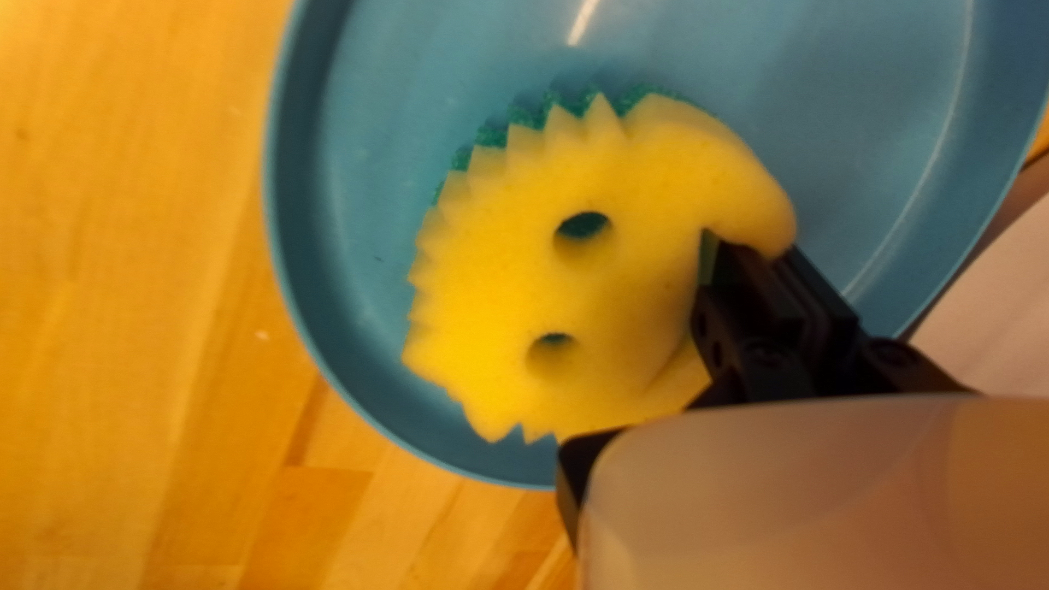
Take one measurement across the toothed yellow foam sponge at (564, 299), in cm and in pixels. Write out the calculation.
Real size ≈ 10.3 cm
Endpoints: (483, 436), (683, 101)
Apparent size = √((683 − 483)² + (436 − 101)²) = 390 px
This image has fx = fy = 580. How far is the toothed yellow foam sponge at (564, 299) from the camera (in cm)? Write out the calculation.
Distance from the camera = focal length × real size ÷ apparent size = 580 × 10.3 ÷ 390 = 15.3 cm
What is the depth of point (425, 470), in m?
0.235
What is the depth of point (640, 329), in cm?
15.4
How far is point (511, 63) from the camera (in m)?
0.157
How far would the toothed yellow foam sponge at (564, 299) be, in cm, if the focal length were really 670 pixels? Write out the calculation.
Distance from the camera = focal length × real size ÷ apparent size = 670 × 10.3 ÷ 390 = 17.7 cm
